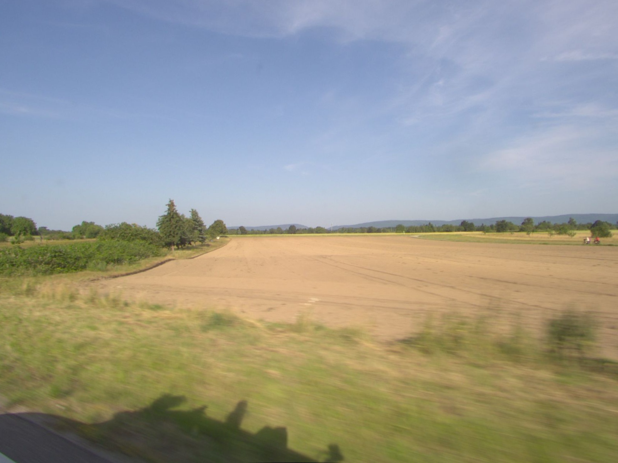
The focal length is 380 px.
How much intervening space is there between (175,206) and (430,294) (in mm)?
64134

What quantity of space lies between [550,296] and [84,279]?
23674 mm

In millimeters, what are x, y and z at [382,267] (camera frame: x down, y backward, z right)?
(2574, -28479, 5449)

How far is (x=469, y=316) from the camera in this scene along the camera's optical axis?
10.1 metres

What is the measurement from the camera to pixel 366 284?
17.9 m

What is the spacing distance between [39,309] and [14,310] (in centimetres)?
59

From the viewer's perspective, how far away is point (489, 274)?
70.7 feet

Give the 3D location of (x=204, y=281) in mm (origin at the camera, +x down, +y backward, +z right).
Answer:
(2691, -21181, -5911)

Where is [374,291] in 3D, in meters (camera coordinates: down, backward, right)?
(2.34, -15.57, 2.65)

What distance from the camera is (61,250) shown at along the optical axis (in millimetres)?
25525

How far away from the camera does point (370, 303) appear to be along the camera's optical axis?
487 inches

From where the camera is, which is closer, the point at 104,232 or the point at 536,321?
the point at 536,321

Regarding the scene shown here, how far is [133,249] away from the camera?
125ft

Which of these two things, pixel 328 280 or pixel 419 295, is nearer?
pixel 419 295

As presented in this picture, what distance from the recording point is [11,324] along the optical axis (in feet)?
23.1

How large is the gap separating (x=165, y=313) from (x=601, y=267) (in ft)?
90.5

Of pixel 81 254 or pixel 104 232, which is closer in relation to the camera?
pixel 81 254

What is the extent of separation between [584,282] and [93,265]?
29109 mm

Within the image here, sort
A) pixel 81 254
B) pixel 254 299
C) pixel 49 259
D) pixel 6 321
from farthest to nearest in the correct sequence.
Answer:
pixel 81 254
pixel 49 259
pixel 254 299
pixel 6 321

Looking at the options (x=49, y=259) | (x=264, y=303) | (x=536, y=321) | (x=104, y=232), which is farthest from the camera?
(x=104, y=232)

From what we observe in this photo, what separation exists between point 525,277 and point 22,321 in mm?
21005

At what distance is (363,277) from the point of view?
21.0 metres

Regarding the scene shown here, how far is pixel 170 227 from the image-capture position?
68.9 m
